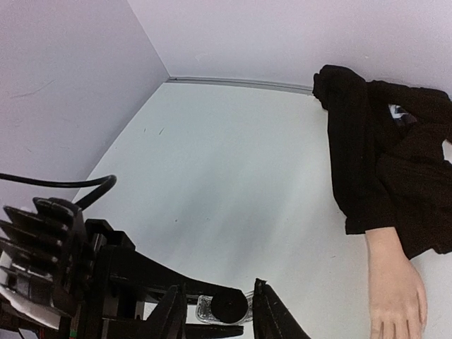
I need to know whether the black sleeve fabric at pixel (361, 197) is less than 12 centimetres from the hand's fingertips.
no
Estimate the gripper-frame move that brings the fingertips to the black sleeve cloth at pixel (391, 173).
right: 25.3 centimetres, down: 5.1 centimetres, forward: 20.6 centimetres
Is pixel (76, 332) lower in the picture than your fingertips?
yes
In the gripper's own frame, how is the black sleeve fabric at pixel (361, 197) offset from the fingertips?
right: 19.9 centimetres, down: 8.4 centimetres, forward: 19.5 centimetres
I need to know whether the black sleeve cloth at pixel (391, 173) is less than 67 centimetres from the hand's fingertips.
yes
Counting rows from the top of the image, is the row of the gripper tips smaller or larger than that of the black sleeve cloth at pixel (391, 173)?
larger
